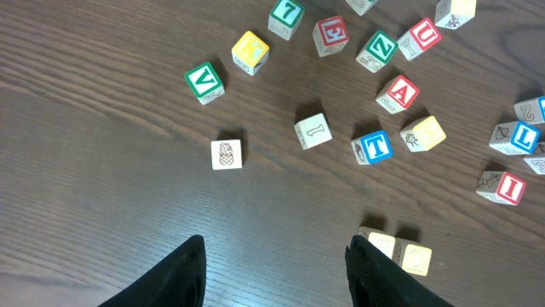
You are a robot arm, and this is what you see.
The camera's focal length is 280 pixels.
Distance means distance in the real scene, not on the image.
What's the distance between pixel (x=239, y=173) and pixel (x=395, y=239)? Answer in a sentence. Answer: The distance from pixel (x=239, y=173) to pixel (x=395, y=239) is 19.9 centimetres.
Q: distance between pixel (x=323, y=271) and pixel (x=479, y=14)? Answer in a sentence. Answer: Pixel (x=323, y=271) and pixel (x=479, y=14) are 38.1 centimetres apart.
Distance of pixel (x=56, y=109) relative to pixel (x=378, y=235)? Answer in a sentence. Answer: The vector from pixel (x=378, y=235) to pixel (x=56, y=109) has a length of 38.3 centimetres.
